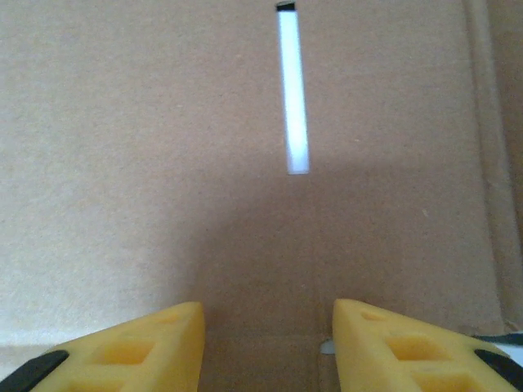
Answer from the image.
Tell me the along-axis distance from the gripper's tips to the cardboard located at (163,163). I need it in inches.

1.3 in

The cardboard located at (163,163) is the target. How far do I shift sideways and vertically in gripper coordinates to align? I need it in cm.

left 3.4 cm; up 3.5 cm

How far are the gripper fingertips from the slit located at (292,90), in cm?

7.1 cm

